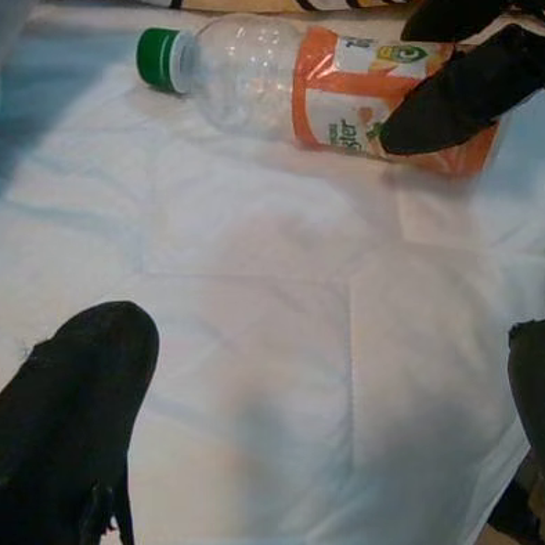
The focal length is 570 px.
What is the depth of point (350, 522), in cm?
23.4
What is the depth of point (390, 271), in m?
0.261
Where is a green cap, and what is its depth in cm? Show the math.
Position in the image: (162, 49)
Edge pixels: (160, 89), (167, 29)
Span in pixels = √((167 − 160)² + (89 − 29)²) = 60 px
Physical span ≈ 2.9 cm
Depth = focal length × physical span / span in pixels = 570 × 2.9 / 60 = 27.6 cm
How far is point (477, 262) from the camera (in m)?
0.268
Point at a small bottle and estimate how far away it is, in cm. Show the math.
Position in the image: (316, 89)
Edge pixels: (306, 146), (328, 30)
Span in pixels = √((328 − 306)² + (146 − 30)²) = 118 px
Physical span ≈ 5.4 cm
Depth = focal length × physical span / span in pixels = 570 × 5.4 / 118 = 26.1 cm
